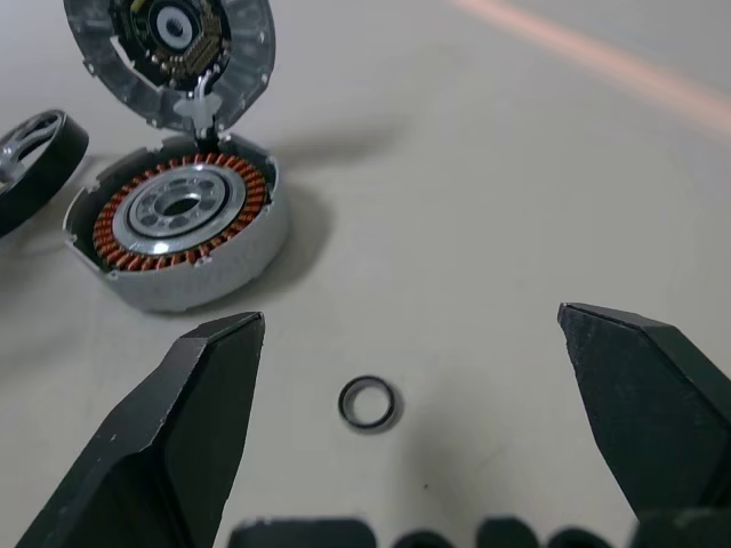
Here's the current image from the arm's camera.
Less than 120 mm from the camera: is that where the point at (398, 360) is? No
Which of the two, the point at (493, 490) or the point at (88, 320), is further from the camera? point at (88, 320)
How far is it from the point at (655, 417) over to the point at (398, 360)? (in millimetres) 103
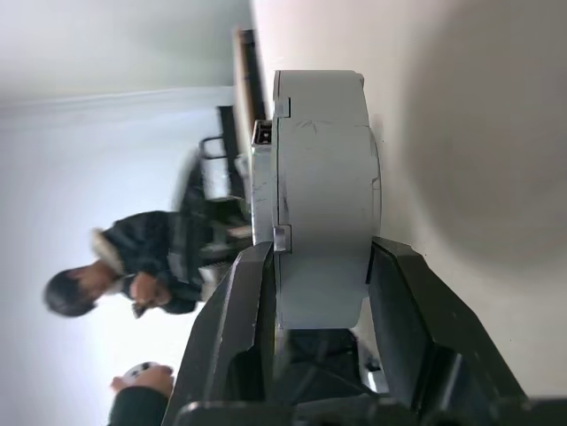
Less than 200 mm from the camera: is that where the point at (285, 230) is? Yes
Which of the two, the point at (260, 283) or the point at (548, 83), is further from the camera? point at (548, 83)
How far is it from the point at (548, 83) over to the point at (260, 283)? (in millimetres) 98
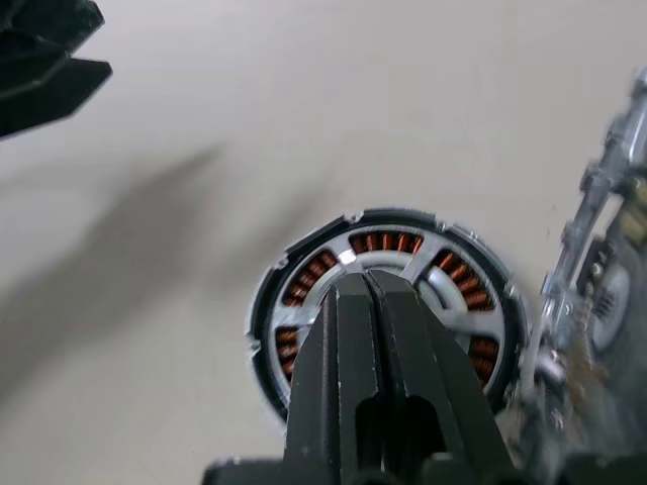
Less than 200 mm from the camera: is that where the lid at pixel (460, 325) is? Yes
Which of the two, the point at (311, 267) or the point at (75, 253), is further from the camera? point at (75, 253)
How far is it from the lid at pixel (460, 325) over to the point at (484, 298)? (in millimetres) 11
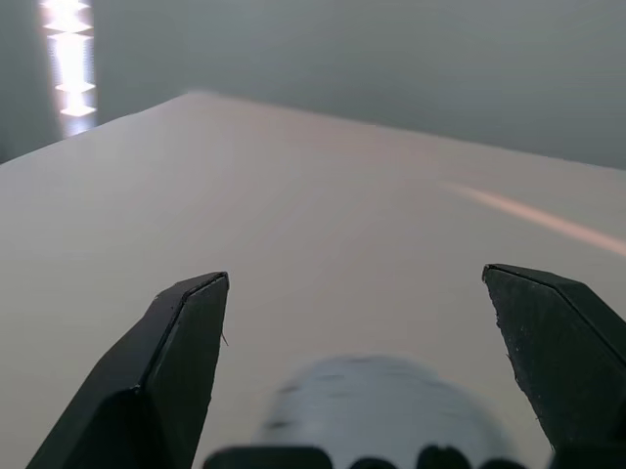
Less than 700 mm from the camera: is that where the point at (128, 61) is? No
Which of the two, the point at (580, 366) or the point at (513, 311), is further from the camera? point at (513, 311)
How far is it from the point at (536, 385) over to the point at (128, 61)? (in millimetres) 982
